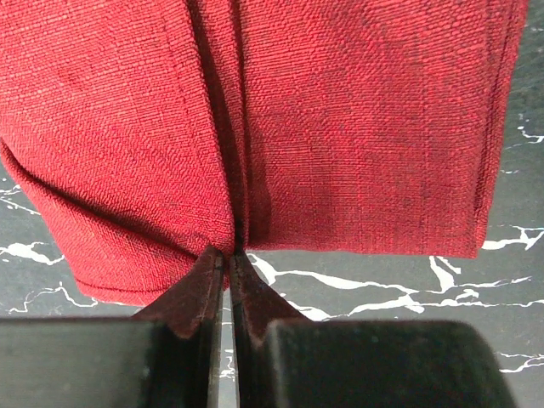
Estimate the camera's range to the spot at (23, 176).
0.132 m
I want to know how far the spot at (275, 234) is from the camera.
0.143 m
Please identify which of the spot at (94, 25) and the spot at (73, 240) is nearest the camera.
the spot at (94, 25)
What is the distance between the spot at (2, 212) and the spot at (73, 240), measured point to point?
0.078 m
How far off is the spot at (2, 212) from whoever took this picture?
0.181 m
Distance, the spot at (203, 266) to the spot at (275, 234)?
0.038 m
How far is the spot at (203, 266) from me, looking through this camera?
0.113 m
